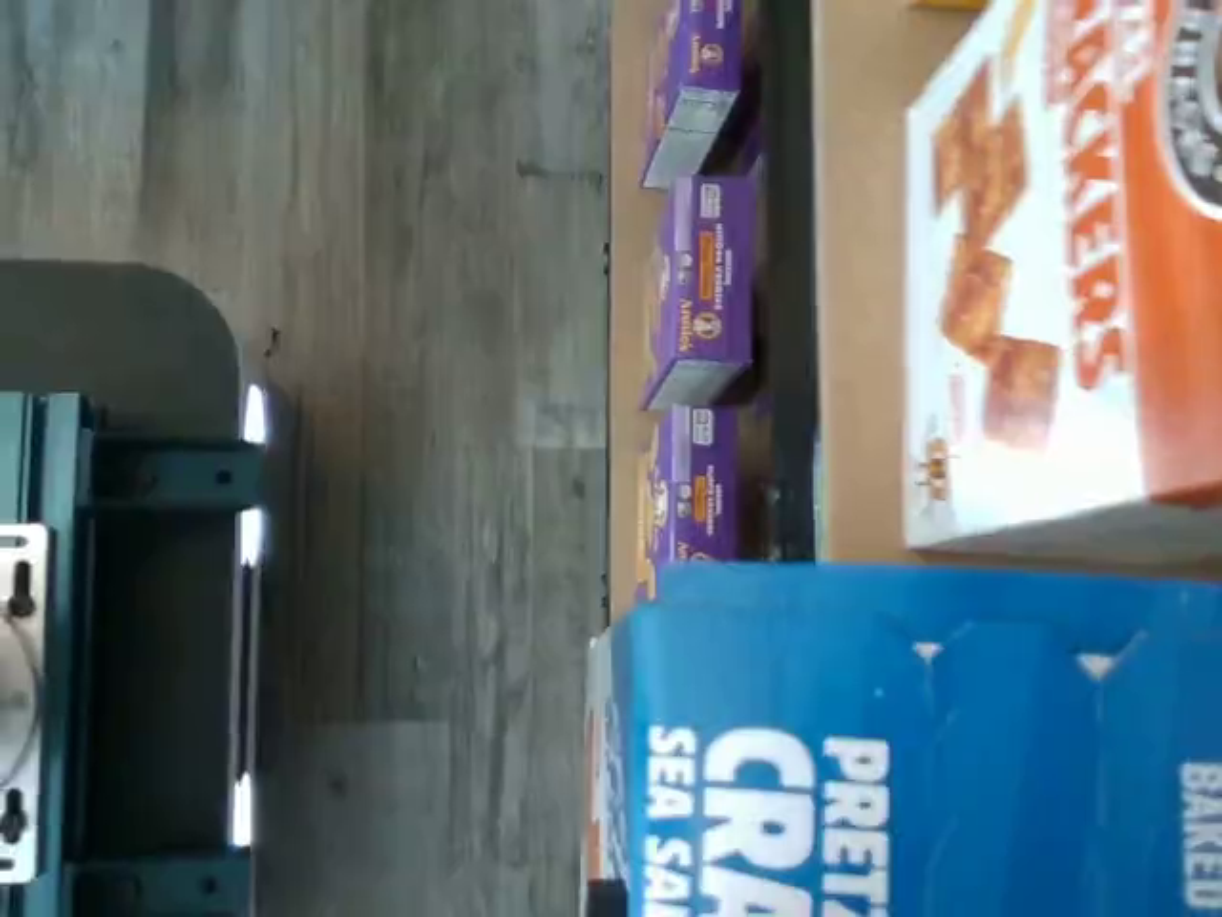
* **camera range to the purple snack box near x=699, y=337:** 822 millimetres
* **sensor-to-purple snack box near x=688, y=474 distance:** 806 millimetres
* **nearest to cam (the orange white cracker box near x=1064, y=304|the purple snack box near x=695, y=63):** The orange white cracker box
